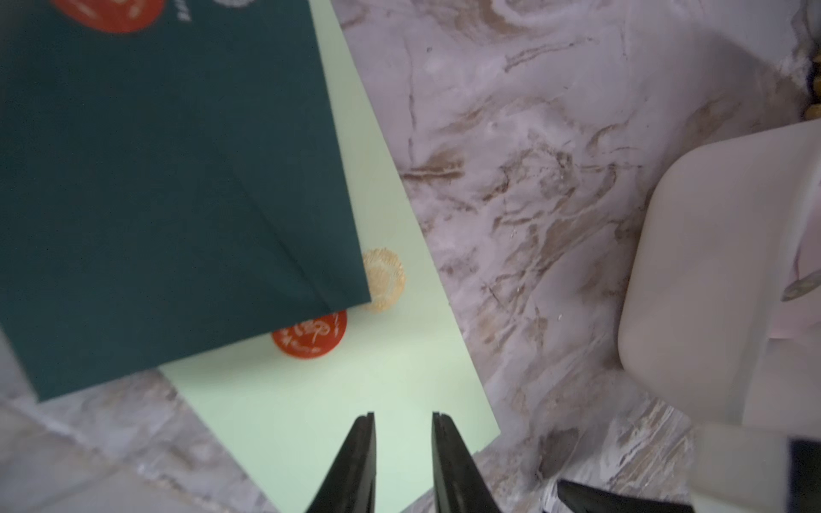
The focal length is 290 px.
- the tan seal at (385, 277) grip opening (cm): 1.7
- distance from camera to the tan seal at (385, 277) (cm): 12.7
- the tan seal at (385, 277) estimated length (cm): 2.6
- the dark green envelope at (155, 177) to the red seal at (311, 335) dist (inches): 2.9
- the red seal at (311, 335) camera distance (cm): 12.0
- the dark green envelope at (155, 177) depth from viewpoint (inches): 3.6
